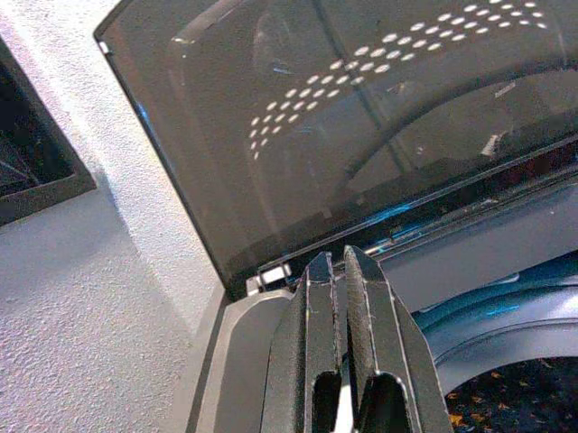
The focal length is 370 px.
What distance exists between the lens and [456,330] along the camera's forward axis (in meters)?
0.421

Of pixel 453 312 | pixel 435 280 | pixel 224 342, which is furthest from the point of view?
pixel 453 312

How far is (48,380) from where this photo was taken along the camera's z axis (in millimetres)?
346

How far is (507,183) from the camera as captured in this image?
0.328 meters

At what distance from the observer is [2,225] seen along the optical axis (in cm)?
37.1

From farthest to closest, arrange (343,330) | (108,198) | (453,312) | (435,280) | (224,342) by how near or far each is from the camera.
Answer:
1. (108,198)
2. (453,312)
3. (435,280)
4. (224,342)
5. (343,330)

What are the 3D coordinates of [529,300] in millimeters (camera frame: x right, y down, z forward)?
(257, 93, 394)

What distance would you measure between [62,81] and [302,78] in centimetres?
37.5

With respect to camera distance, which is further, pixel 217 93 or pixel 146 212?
pixel 146 212

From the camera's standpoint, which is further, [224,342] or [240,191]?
[240,191]

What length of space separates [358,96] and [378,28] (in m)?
0.056

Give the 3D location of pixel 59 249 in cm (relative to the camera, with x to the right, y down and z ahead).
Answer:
(-27.0, 4.0, 42.3)

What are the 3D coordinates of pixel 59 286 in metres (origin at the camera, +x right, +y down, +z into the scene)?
(-0.256, 0.079, 0.402)

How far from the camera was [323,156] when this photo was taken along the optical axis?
1.125ft

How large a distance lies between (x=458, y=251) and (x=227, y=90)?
261 millimetres

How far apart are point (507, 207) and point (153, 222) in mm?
470

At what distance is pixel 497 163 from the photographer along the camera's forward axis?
1.096 ft

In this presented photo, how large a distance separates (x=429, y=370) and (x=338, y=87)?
0.955 ft

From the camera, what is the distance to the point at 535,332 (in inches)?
16.15

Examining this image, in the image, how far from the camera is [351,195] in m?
0.351

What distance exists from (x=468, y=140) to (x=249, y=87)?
20.3 cm

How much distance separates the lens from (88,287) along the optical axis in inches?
17.27

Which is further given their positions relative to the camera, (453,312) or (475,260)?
(453,312)
